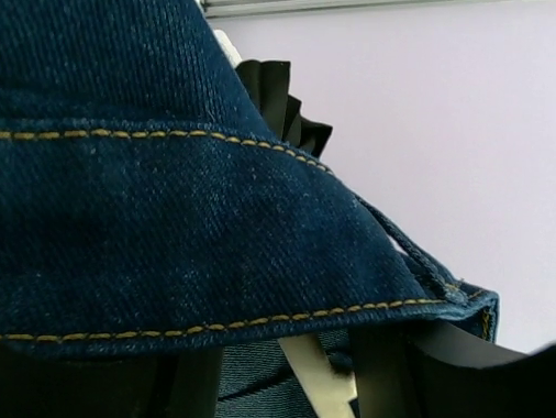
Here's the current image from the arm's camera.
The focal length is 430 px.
<question>Measure how far the spot at (526,155) and the spot at (180,174) are from each other.
A: 68 cm
B: 43 cm</question>
<answer>A</answer>
<question>Along the viewing direction, how far away is the spot at (360,223)?
A: 20 cm
B: 4 cm
C: 9 cm</question>
<answer>C</answer>
<question>What depth would a depth sensor at the camera report for the spot at (118,111)?
A: 9 cm
B: 4 cm
C: 2 cm</question>
<answer>A</answer>
<question>Camera distance of the spot at (180,174)?
A: 37 cm
B: 23 cm
C: 14 cm
D: 9 cm</question>
<answer>D</answer>
